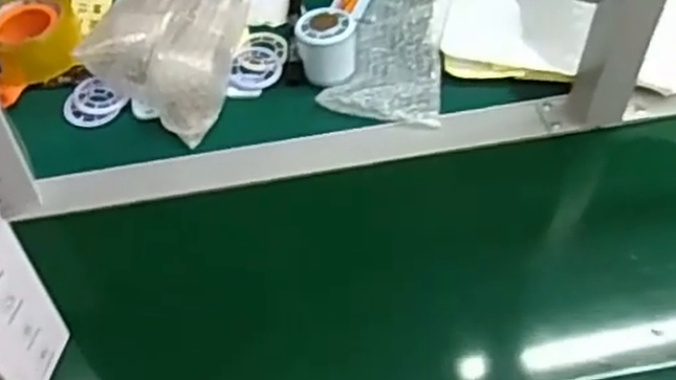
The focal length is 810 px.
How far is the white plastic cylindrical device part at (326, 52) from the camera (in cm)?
79.5
